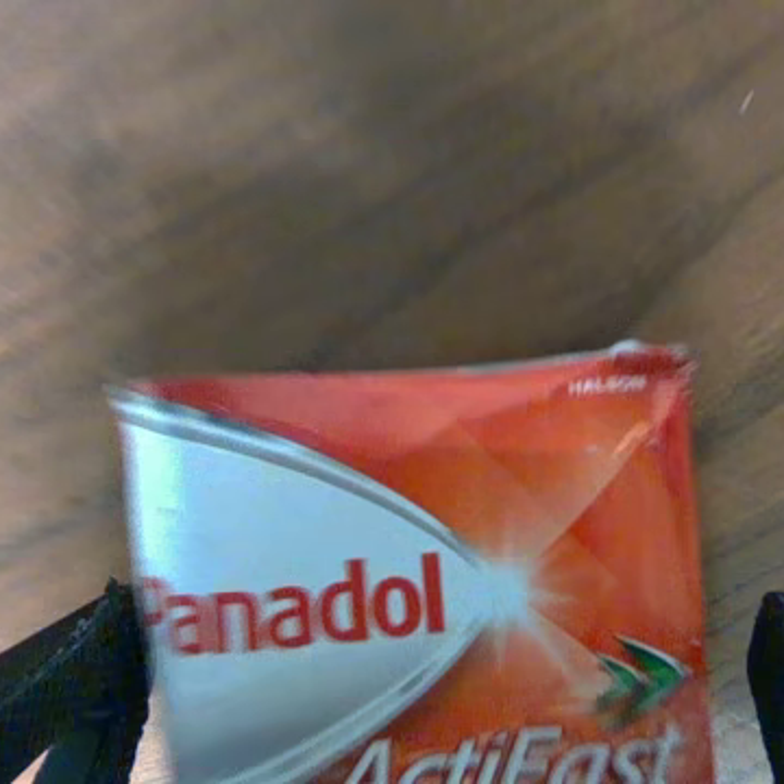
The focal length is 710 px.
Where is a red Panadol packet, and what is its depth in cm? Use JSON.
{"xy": [417, 532], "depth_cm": 8.0}
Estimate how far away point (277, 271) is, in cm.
11.9
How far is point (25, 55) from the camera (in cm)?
12.2
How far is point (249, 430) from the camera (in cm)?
8.2
